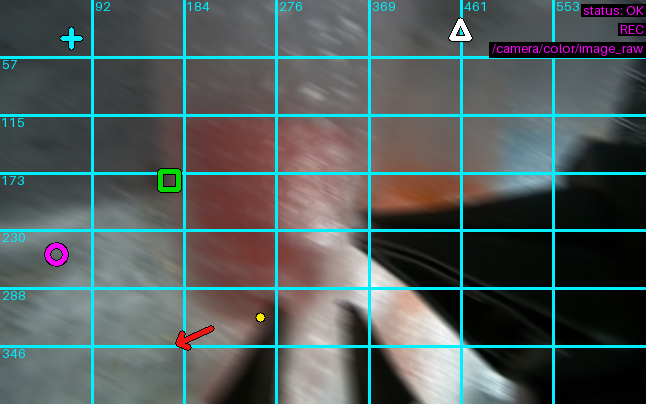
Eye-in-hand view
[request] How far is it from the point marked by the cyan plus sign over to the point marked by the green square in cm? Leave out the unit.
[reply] 7.1
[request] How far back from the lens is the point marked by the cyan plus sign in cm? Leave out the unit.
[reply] 10.2
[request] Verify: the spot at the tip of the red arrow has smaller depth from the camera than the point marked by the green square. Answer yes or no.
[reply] no
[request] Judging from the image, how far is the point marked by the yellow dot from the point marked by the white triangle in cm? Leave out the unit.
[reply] 29.0
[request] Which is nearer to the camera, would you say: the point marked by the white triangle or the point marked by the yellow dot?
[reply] point marked by the yellow dot
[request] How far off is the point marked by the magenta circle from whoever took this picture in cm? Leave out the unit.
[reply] 11.4
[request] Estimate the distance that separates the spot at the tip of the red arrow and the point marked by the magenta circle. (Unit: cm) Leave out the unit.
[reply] 8.4
